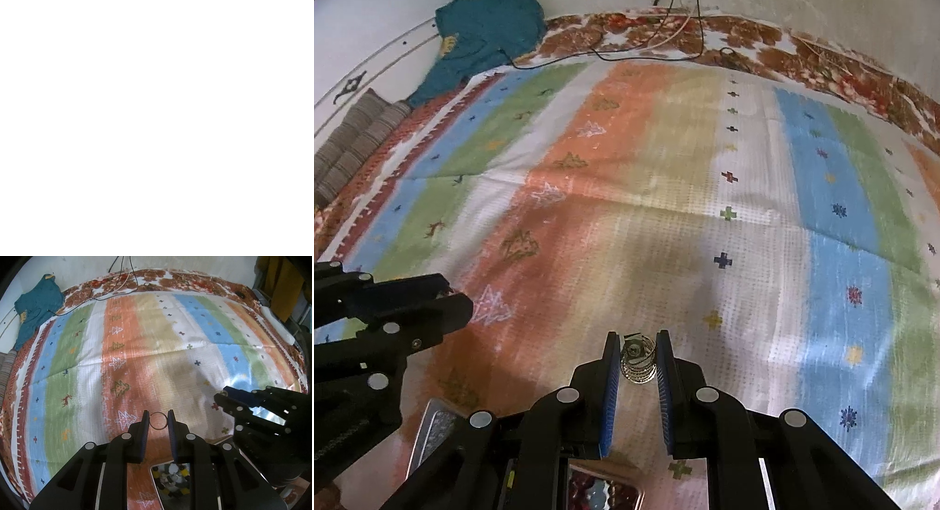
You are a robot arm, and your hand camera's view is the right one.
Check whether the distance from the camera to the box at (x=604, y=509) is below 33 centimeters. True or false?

true

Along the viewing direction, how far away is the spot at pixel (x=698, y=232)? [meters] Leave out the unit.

0.257

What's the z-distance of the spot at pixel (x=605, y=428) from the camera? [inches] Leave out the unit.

2.7

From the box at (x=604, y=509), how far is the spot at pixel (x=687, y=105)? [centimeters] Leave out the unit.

48.5

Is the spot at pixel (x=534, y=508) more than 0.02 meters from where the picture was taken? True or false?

true

